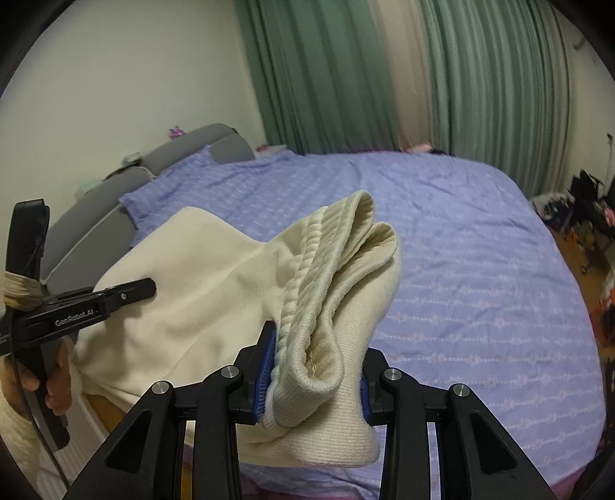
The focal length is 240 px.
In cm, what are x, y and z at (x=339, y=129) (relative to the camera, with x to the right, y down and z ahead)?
(26.7, -131.2, 203.6)

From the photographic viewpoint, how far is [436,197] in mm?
842

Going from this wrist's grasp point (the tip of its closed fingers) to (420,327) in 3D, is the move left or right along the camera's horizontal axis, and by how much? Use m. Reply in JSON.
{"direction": "right", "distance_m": 0.231}

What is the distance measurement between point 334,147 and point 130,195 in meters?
1.916

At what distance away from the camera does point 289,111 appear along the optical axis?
199.6 centimetres

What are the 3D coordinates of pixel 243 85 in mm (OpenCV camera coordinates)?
(-710, -1840, 1860)

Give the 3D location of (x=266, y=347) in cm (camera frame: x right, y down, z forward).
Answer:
(-1.8, 3.3, 8.9)

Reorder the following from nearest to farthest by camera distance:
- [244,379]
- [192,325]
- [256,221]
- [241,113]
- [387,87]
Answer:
[244,379], [192,325], [256,221], [387,87], [241,113]

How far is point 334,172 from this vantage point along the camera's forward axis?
3.836 ft

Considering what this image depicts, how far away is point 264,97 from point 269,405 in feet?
8.696

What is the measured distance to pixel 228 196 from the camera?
3.484 feet

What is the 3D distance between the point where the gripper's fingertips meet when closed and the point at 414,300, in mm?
457

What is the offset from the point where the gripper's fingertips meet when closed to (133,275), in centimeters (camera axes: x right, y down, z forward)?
(-17.5, -2.6, 5.3)

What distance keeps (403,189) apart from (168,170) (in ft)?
4.114

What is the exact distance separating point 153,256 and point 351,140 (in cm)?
229.9

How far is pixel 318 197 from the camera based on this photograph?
0.954 metres

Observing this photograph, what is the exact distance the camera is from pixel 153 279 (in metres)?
0.180

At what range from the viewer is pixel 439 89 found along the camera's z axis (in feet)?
4.562

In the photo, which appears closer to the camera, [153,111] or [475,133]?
[153,111]

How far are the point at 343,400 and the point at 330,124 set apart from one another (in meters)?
2.417

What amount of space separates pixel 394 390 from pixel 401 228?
2.355 feet

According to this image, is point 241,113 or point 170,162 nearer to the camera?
point 170,162

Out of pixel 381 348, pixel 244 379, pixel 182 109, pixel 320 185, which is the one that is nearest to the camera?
pixel 244 379

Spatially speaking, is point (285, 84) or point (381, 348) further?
point (285, 84)

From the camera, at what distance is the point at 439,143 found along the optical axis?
174.2 cm

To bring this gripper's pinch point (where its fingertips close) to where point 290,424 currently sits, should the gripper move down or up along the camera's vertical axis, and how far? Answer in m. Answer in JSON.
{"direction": "down", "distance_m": 0.022}

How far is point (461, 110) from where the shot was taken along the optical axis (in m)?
1.426
